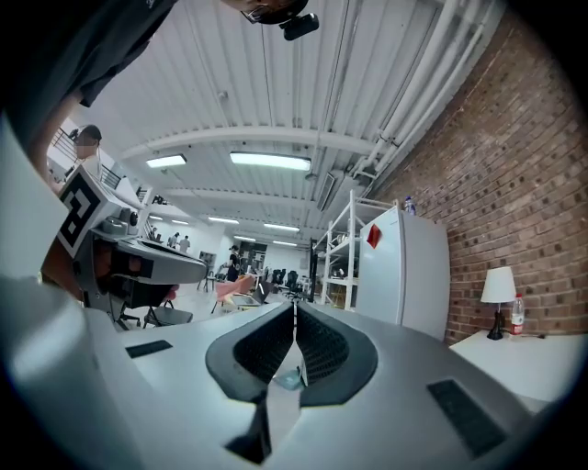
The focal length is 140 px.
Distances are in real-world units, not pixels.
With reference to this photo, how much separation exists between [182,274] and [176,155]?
2853mm

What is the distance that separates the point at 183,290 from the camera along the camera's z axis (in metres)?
2.814

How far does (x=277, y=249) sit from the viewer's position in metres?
4.686

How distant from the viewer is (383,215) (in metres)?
0.877

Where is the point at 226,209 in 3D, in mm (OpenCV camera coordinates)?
(-2319, -791, 4341)

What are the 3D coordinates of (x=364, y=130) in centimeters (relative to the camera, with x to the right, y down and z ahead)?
(92.5, -138.2, 150.2)

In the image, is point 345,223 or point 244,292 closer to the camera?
point 345,223

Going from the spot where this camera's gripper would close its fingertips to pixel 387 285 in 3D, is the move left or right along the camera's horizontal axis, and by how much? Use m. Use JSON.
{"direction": "right", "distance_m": 0.565}

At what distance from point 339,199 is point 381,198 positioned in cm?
89.8

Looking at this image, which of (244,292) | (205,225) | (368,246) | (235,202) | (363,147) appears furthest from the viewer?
(205,225)

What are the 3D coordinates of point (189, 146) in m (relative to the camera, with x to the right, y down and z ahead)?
(-1.987, -1.635, 1.971)

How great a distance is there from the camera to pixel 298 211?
3938mm

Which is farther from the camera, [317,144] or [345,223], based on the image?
[345,223]

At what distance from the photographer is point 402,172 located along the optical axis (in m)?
1.399

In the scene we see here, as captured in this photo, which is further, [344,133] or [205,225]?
[205,225]

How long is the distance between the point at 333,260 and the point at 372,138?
1987 millimetres

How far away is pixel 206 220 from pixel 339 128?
4700mm

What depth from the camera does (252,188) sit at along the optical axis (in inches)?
126.97

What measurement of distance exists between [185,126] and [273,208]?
9.408 feet

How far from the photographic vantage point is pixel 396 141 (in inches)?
45.41

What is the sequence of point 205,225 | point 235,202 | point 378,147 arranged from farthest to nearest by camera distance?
point 205,225 → point 235,202 → point 378,147

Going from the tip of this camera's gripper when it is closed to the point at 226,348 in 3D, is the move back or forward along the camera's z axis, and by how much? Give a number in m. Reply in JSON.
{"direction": "back", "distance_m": 0.061}

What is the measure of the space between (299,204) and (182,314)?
10.230 feet

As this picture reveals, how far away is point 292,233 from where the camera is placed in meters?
4.495

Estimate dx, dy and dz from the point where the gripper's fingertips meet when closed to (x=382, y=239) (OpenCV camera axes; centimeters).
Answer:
(60.3, -1.3, 75.1)

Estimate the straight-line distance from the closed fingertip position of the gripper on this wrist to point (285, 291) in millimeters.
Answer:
5586

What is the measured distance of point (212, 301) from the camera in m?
2.763
